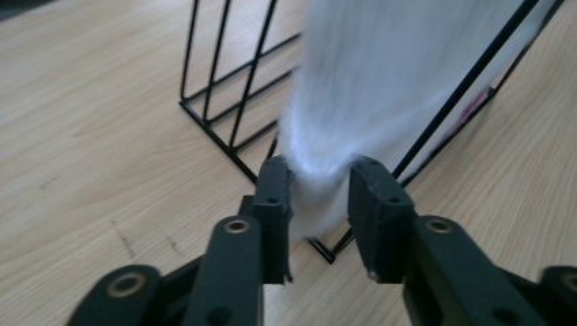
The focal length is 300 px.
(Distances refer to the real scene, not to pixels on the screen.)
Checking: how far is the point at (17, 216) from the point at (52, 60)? About 15 centimetres, straight-line.
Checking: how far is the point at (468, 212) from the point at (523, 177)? About 5 centimetres, straight-line.
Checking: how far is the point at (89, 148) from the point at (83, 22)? About 16 centimetres, straight-line.
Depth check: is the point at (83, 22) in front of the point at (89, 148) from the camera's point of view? no
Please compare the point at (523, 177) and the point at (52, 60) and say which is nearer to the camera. The point at (523, 177), I think.
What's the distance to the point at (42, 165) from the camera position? Depth: 20 centimetres.
